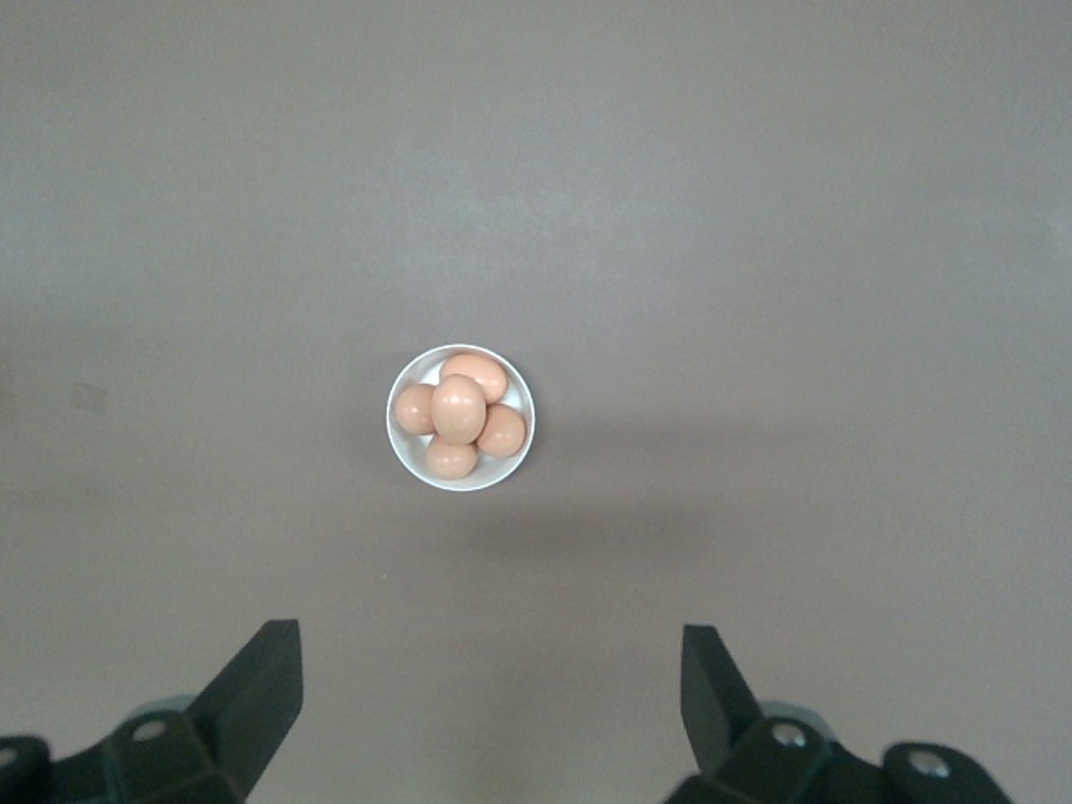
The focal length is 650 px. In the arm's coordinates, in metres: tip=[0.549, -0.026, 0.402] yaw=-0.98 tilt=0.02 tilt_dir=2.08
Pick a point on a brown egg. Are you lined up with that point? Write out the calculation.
Brown egg: pixel (499, 439)
Spot straight below the gripper: (530, 426)
Error right in the picture ≈ -0.024 m
Error up in the picture ≈ -0.008 m
Picture right, in the arm's axes = (cos(yaw), sin(yaw)) = (cos(-0.98), sin(-0.98)) = (0.557, -0.830)
Picture up, in the arm's axes = (-sin(yaw), cos(yaw)) = (0.830, 0.557)
Move = error right * picture right + error up * picture up = -0.024 * (0.557, -0.830) + (-0.008) * (0.830, 0.557) = (-0.020, 0.015) m
New position = tip + move = (0.549, -0.026) + (-0.020, 0.015) = (0.529, -0.011) m
Length of the move = sqrt((-0.020)^2 + 0.015^2) = 0.025 m
Lined up (within 0.02 m)? 0.025 >= 0.02, so no
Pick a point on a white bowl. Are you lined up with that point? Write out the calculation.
White bowl: pixel (411, 448)
Spot straight below the gripper: (530, 426)
Error right in the picture ≈ -0.098 m
Error up in the picture ≈ -0.017 m
Picture right, in the arm's axes = (cos(yaw), sin(yaw)) = (cos(-0.98), sin(-0.98)) = (0.557, -0.830)
Picture up, in the arm's axes = (-sin(yaw), cos(yaw)) = (0.830, 0.557)
Move = error right * picture right + error up * picture up = -0.098 * (0.557, -0.830) + (-0.017) * (0.830, 0.557) = (-0.069, 0.072) m
New position = tip + move = (0.549, -0.026) + (-0.069, 0.072) = (0.480, 0.046) m
Length of the move = sqrt((-0.069)^2 + 0.072^2) = 0.100 m
Lined up (within 0.02 m)? 0.100 >= 0.02, so no
